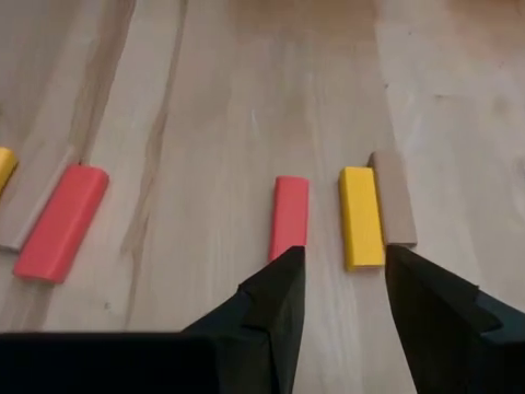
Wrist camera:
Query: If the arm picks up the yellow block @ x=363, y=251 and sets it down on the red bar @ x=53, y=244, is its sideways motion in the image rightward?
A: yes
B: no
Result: B
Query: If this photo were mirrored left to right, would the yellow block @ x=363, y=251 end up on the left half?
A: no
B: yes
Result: B
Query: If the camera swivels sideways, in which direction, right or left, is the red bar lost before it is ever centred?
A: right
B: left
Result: A
